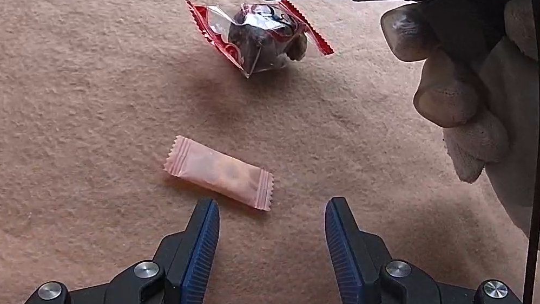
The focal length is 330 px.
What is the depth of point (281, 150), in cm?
16.7
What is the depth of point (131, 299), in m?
0.064
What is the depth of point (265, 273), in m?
0.126
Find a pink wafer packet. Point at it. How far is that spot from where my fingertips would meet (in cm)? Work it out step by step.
Where the fingertips would meet: at (271, 207), depth ≈ 13.1 cm
Pink wafer packet: at (196, 162), depth ≈ 14.0 cm
Ahead = object depth − fingertip depth = 14.0 − 13.1 = 0.9 cm
Right of the fingertips ≈ -3.3 cm
Down from the fingertips ≈ -1.7 cm
Total distance = √(ahead² + right² + down²) = √(0.9² + (-3.3)² + (-1.7)²) = 3.8 cm
